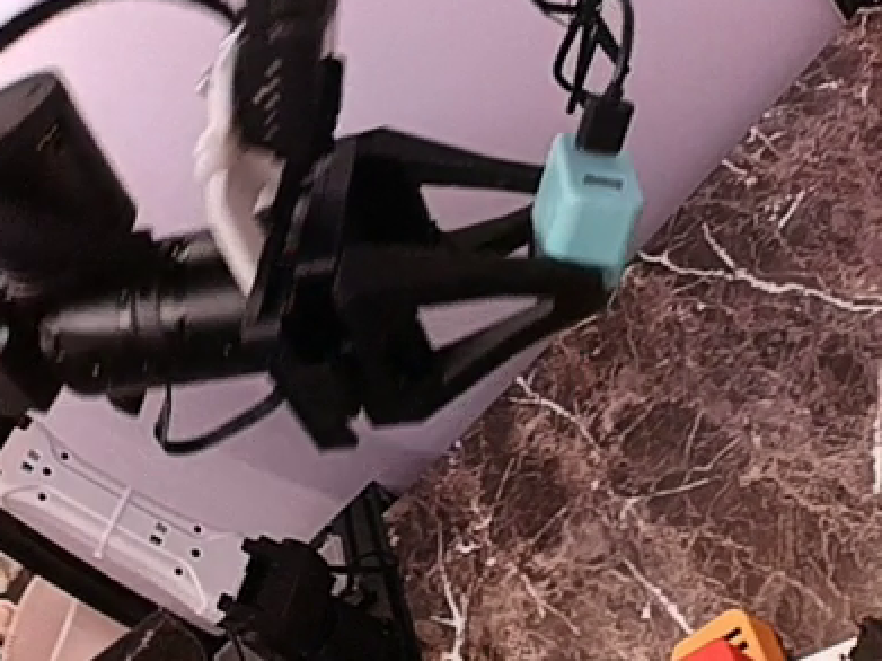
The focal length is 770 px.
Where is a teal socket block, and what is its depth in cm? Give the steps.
Position in the image: (592, 199)
Edges: (570, 263), (605, 153)
Span in pixels = √((605 − 570)² + (263 − 153)²) = 115 px
Actual span ≈ 3.6 cm
Distance from the camera = focal length × actual span / span in pixels = 770 × 3.6 / 115 = 24.1 cm
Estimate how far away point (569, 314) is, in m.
0.238
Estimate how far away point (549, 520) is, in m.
0.559
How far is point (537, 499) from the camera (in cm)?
58.5
